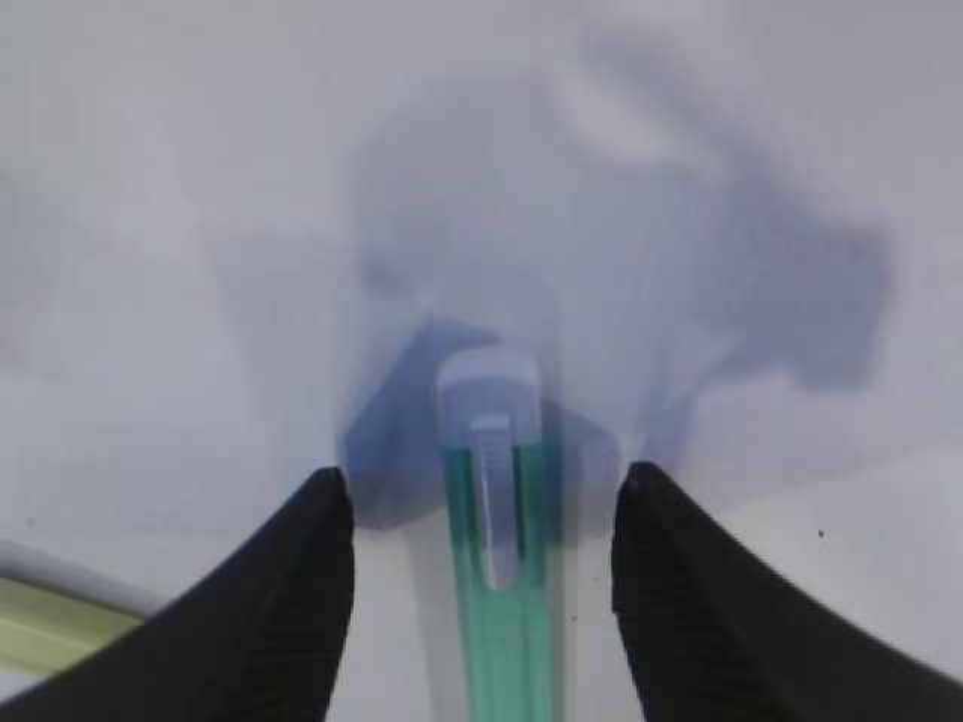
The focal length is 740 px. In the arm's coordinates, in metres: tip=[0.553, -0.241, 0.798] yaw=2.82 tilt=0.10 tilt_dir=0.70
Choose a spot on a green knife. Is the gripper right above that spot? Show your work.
Green knife: pixel (497, 602)
Spot straight below the gripper: (477, 487)
Offset right in the image ≈ 0.003 m
Offset up in the image ≈ -0.016 m
Image right, in the arm's axes = (cos(yaw), sin(yaw)) = (cos(2.82), sin(2.82)) = (-0.949, 0.316)
Image up, in the arm's axes = (-sin(yaw), cos(yaw)) = (-0.316, -0.949)
Move = offset right * image right + offset up * image up = 0.003 * (-0.949, 0.316) + (-0.016) * (-0.316, -0.949) = (0.002, 0.016) m
Target = tip + move = (0.553, -0.241) + (0.002, 0.016) = (0.555, -0.225) m
Length of the move = sqrt(0.002^2 + 0.016^2) = 0.016 m
Lined up (within 0.02 m)? 0.016 < 0.02, so yes
